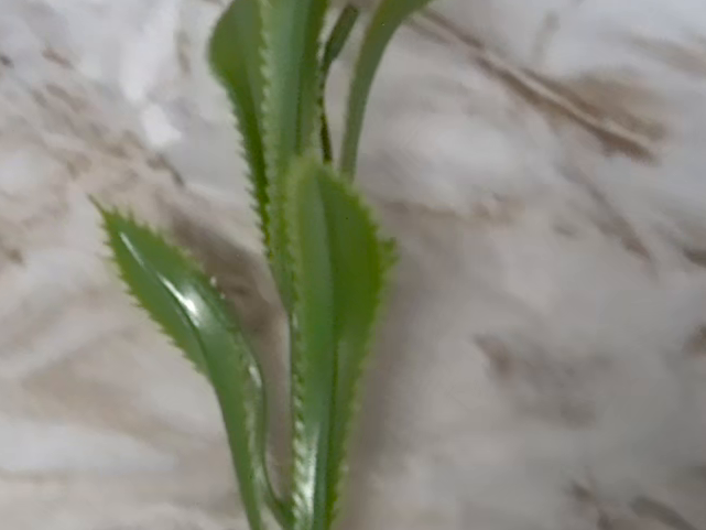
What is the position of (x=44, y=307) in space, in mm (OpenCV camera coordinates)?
(-46, 6, 109)

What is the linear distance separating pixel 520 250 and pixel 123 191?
6.3 cm

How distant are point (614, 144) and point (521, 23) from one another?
0.081ft

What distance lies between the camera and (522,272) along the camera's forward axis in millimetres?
121

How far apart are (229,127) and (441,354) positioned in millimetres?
47

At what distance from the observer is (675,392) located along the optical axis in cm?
11.7

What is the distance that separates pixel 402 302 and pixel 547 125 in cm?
3.8

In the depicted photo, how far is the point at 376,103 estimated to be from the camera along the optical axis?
128 mm

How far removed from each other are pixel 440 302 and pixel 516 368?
1.5 centimetres

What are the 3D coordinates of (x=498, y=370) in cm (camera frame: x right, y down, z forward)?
(2.2, 1.6, 11.4)

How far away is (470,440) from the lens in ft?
0.361

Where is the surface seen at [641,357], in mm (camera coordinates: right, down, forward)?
(44, 14, 118)

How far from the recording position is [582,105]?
0.132m

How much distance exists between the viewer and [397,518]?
105 mm

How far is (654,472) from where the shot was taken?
112 millimetres

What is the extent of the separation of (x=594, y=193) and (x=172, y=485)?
0.080 metres

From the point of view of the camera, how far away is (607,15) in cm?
13.9

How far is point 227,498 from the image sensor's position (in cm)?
10.2
